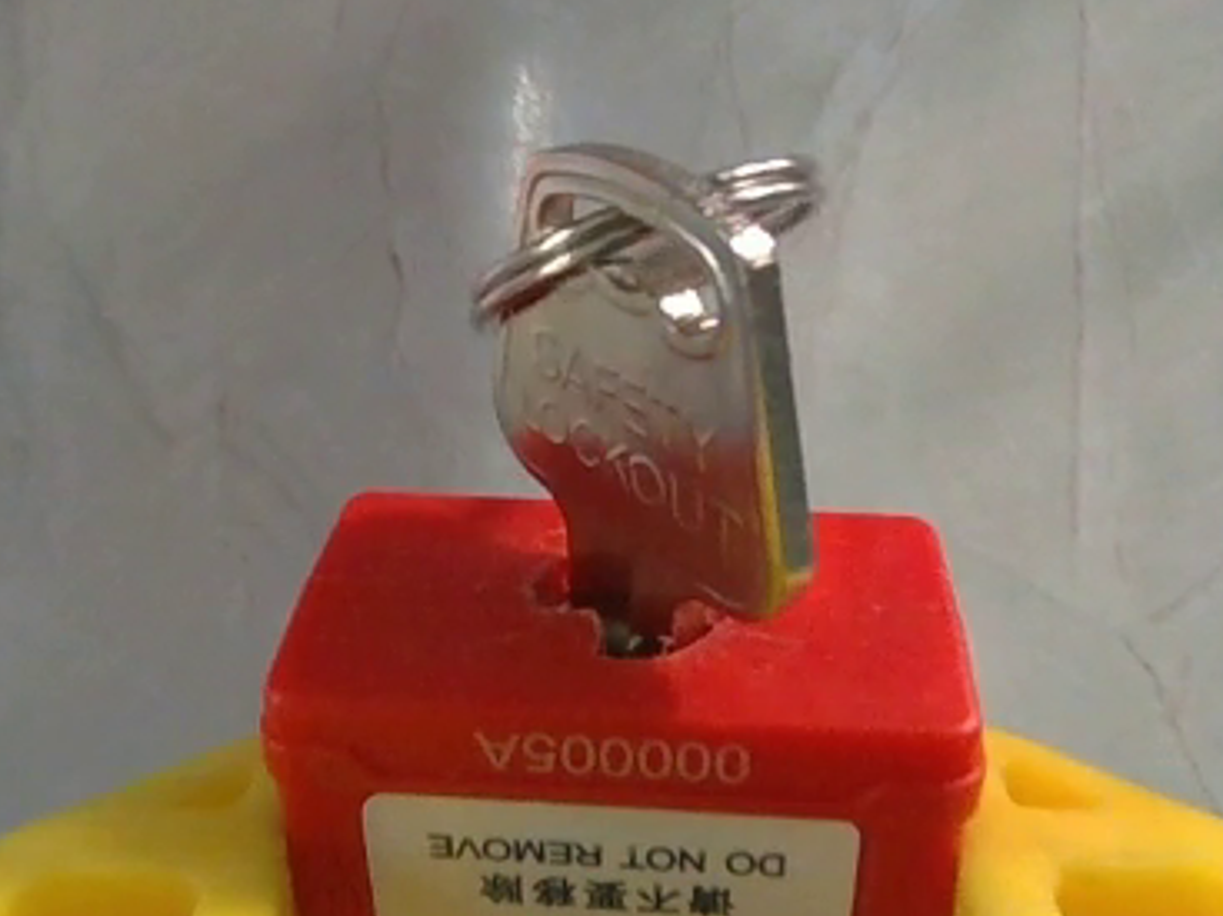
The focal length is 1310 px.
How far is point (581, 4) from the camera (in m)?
0.284
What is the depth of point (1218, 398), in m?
0.215
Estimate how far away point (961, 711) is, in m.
0.067
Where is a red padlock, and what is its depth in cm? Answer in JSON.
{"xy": [618, 844], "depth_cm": 6.9}
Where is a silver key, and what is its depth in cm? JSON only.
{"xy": [651, 398], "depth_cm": 7.0}
